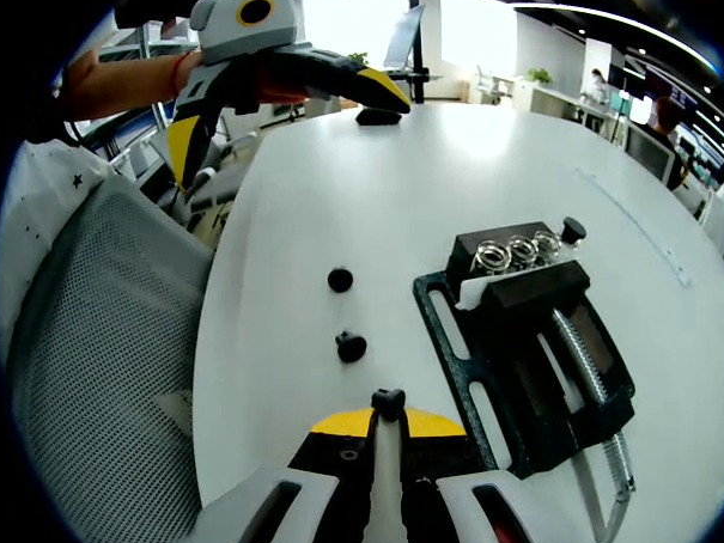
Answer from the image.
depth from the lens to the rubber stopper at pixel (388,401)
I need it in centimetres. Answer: 12.2 centimetres
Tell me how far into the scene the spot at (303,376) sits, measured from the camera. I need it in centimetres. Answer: 14.8 centimetres
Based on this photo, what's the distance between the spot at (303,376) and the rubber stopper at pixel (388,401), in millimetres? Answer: 57 millimetres
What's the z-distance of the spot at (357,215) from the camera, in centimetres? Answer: 25.0 centimetres
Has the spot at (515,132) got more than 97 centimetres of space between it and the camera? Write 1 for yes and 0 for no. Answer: 0
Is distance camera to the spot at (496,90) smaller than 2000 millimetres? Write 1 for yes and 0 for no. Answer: 0
